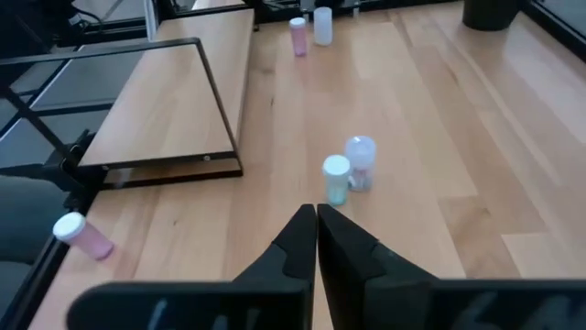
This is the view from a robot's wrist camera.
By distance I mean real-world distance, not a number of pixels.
Measured point to point, the point at (206, 205) and the point at (560, 205) are 390 mm apart.
The distance between the lens and the point at (560, 205) is 308 mm.
The distance from the camera to the point at (577, 250) is 277 mm.
